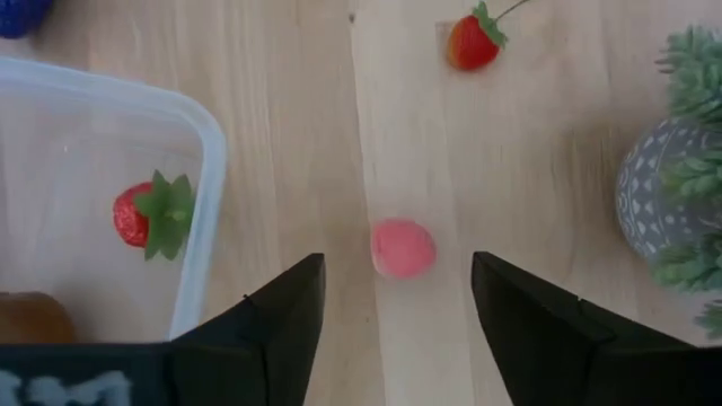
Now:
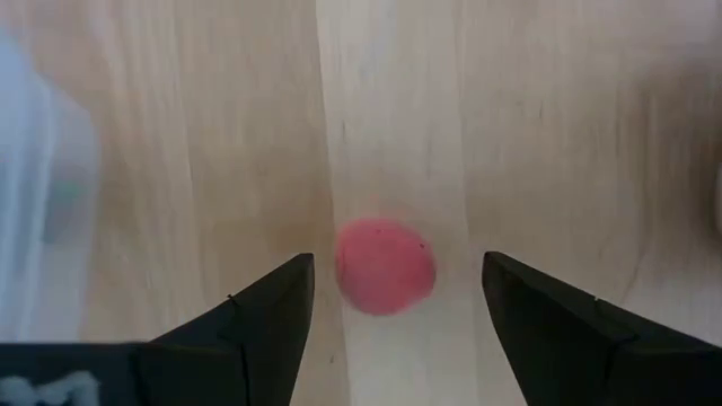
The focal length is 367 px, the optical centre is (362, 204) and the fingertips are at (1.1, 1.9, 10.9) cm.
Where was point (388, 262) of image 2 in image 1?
[406, 246]
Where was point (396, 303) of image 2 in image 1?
[411, 274]
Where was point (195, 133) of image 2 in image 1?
[279, 168]
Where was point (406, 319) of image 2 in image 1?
[418, 288]
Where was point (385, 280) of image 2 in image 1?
[404, 257]
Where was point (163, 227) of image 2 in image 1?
[256, 230]
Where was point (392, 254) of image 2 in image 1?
[409, 240]
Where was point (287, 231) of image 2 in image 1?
[337, 231]
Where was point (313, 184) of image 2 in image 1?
[354, 202]
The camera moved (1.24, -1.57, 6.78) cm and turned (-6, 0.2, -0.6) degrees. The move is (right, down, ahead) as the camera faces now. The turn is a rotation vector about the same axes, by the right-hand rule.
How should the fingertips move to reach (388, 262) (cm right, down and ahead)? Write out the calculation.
Match in image 1: (406, 246)
Lens distortion: small
Corrected for the turn = (406, 246) rotated by (6, -0.2, 0.6) degrees = (404, 208)
Disparity in y = 208 - 262 = -54 px
Pixels from centre = 208 - 204 = 4 px
Depth = (focal length × move down - pixels from centre × move ahead) / disparity = (367 × (-1.57) - 4 × 6.78) / (-54) = (-576.19 - 27.12) / (-54) = -603.31 / (-54) = 11.2 cm
Right of the camera = (x - centre x) × depth / focal length = (388 - 362) × 11.2 / 367 = 0.8 cm
Down from the camera = (y - centre y) × depth / focal length = (262 - 204) × 11.2 / 367 = 1.8 cm
Offset = (right, down, depth) - fingertips = (0.8, 1.8, 11.2) - (1.1, 1.9, 10.9) = (-0.3, -0.1, 0.3) cm
Would closing now pinch that exact spot? yes
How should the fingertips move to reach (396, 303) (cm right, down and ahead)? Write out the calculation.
Match in image 1: (411, 274)
Lens distortion: small
Corrected for the turn = (411, 274) rotated by (6, -0.2, 0.6) degrees = (408, 235)
Disparity in y = 235 - 303 = -68 px
Pixels from centre = 235 - 204 = 31 px
Depth = (focal length × move down - pixels from centre × move ahead) / disparity = (367 × (-1.57) - 31 × 6.78) / (-68) = (-576.19 - 210.18) / (-68) = -786.37 / (-68) = 11.6 cm
Right of the camera = (x - centre x) × depth / focal length = (396 - 362) × 11.6 / 367 = 1.1 cm
Down from the camera = (y - centre y) × depth / focal length = (303 - 204) × 11.6 / 367 = 3.1 cm
Offset = (right, down, depth) - fingertips = (1.1, 3.1, 11.6) - (1.1, 1.9, 10.9) = (0.0, 1.2, 0.7) cm
Would closing now pinch that exact spot? maybe
